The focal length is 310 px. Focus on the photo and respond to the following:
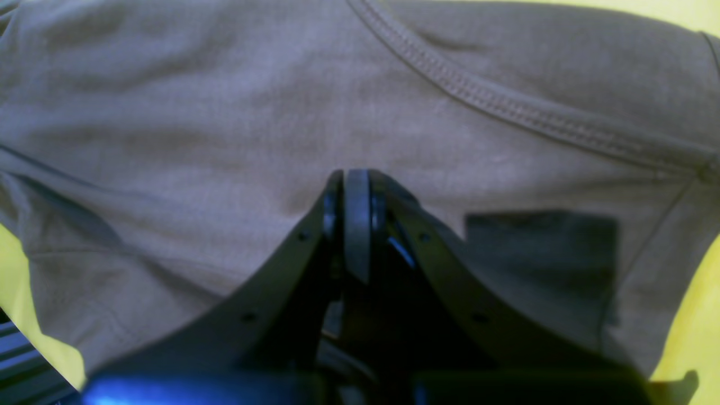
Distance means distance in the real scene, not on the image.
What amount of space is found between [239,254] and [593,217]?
14.2cm

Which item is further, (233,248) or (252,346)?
(233,248)

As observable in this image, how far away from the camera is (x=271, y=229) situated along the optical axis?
0.139m

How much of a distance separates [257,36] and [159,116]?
63 millimetres

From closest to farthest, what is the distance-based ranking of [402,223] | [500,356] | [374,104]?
1. [500,356]
2. [402,223]
3. [374,104]

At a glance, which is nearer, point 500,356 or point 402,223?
point 500,356

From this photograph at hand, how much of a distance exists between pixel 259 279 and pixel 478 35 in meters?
0.113

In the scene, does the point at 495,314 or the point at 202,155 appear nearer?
the point at 495,314

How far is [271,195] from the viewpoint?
0.461 ft

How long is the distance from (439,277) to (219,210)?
0.382ft

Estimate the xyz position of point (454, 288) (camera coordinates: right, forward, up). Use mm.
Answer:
(20, 66, -18)

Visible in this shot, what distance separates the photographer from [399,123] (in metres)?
0.122

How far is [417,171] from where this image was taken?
4.76 inches

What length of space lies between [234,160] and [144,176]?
0.054 m

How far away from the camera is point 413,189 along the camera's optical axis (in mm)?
122

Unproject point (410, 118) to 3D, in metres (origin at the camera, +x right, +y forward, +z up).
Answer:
(0.020, 0.121, 0.033)

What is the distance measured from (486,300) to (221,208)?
0.413 ft

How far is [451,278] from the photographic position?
0.069 meters

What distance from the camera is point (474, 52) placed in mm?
113

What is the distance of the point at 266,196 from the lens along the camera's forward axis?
14.1 cm

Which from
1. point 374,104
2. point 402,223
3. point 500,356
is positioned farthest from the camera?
point 374,104

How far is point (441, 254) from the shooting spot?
7.6 cm

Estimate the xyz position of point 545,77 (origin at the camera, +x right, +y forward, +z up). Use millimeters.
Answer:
(66, 109, 45)
